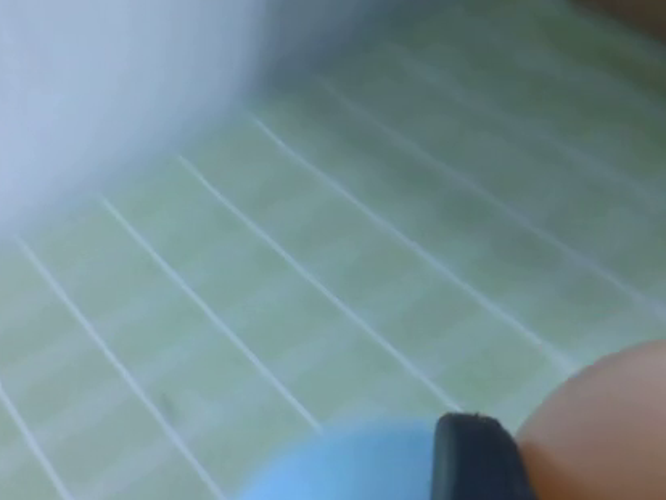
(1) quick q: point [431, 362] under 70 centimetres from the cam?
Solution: yep
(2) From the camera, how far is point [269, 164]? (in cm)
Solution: 57.1 centimetres
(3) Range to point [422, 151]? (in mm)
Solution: 554 millimetres
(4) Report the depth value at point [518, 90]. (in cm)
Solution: 58.1 centimetres
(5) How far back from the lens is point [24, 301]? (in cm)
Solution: 51.5 centimetres
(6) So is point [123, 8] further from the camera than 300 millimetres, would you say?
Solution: yep
